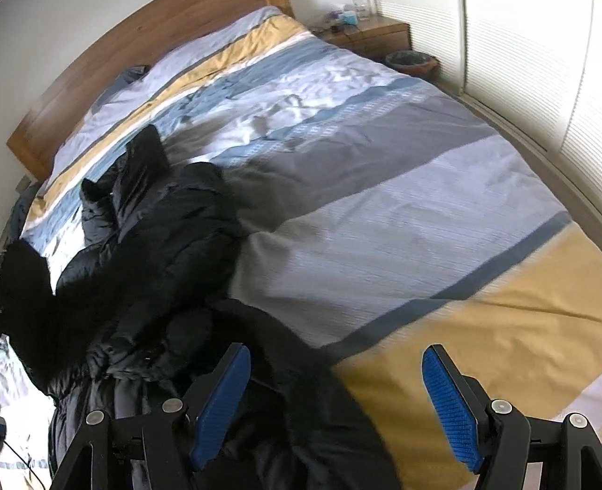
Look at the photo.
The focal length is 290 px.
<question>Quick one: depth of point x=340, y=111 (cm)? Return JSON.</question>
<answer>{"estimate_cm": 52.2}</answer>
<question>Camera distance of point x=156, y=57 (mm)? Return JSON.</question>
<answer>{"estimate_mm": 1170}</answer>
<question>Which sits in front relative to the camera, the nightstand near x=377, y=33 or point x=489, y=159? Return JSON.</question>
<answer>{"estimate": "point x=489, y=159"}</answer>
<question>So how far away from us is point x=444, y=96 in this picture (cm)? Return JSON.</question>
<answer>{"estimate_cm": 47.2}</answer>
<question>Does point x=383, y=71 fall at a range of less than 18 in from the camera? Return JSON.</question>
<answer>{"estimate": false}</answer>
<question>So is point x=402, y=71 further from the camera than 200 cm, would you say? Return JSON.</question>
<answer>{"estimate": false}</answer>
